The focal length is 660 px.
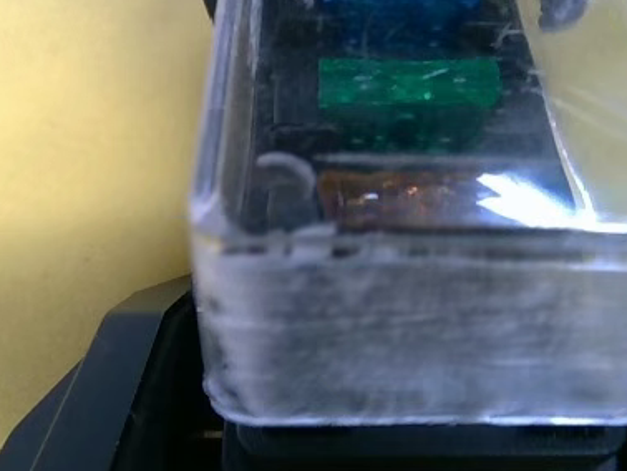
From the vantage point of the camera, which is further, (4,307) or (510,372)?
(4,307)

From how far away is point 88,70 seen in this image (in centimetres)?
12.5

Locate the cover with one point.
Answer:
(485, 174)

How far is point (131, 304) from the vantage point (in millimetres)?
75

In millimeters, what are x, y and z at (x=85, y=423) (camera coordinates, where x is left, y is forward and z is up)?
(21, 61, -18)

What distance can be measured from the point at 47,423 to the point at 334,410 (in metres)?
0.028

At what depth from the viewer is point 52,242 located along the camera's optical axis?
10.3 centimetres

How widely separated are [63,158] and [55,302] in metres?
0.029

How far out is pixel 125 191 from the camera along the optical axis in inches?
4.26

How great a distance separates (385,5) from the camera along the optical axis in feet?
0.239

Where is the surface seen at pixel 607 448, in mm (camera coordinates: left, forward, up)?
(-29, 63, -21)

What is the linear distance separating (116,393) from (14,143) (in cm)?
7.0

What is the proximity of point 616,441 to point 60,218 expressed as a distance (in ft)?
0.282

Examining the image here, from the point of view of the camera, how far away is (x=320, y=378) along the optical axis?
0.057m

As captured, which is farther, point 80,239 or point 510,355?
point 80,239

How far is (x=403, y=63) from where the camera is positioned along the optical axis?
0.068 meters

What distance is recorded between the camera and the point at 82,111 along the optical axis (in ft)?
0.391

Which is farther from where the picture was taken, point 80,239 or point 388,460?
point 80,239
